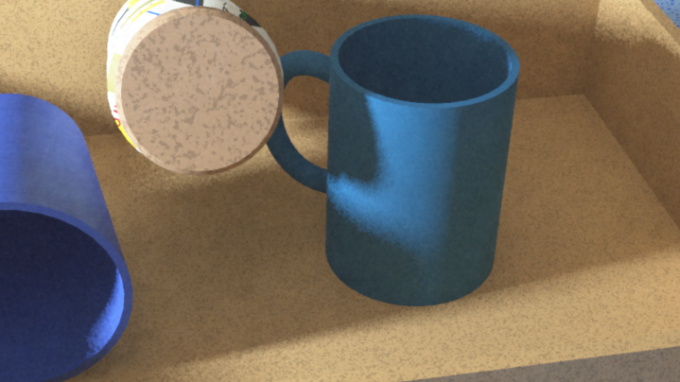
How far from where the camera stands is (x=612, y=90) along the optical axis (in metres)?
0.566

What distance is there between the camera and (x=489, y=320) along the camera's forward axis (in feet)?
1.507

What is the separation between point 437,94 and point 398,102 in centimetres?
7.4

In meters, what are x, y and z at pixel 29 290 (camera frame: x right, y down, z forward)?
(-0.119, 0.038, 0.452)

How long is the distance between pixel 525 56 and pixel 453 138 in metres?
0.175

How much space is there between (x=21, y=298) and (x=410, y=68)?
17.8 centimetres

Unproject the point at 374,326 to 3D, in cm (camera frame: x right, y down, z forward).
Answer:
(1.4, 5.2, 45.5)

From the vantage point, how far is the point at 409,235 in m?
0.445

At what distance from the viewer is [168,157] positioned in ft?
1.314

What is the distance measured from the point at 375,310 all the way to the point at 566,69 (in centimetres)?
19.5

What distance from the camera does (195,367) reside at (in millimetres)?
434

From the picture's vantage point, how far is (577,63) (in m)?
0.590

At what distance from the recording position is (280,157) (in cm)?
49.4

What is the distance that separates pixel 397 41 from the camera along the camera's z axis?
0.471m
